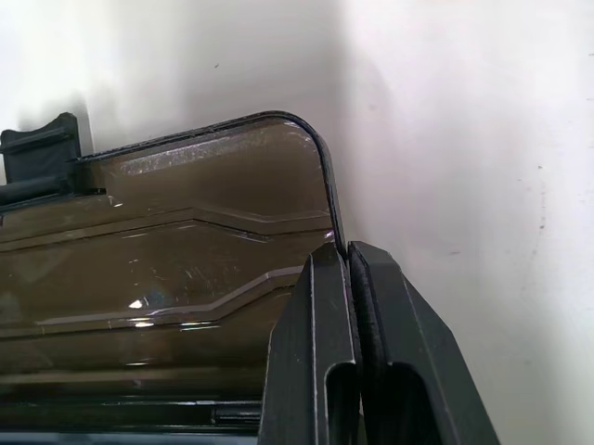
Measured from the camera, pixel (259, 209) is 0.103 metres away.
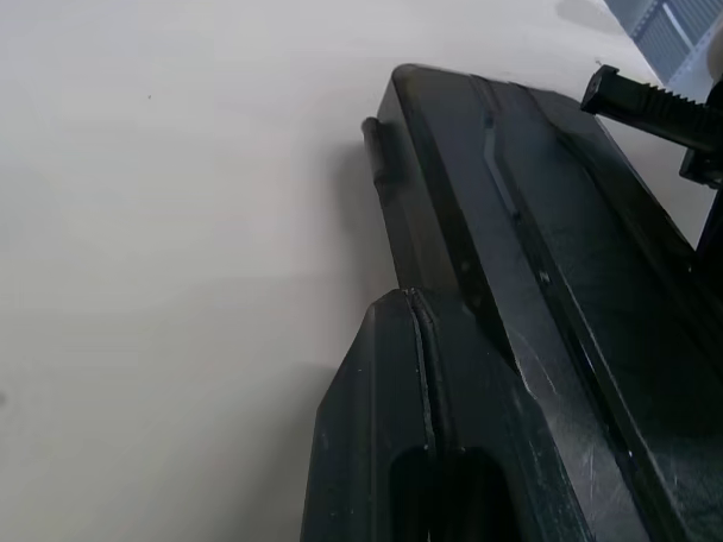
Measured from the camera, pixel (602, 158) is 0.139 metres away.
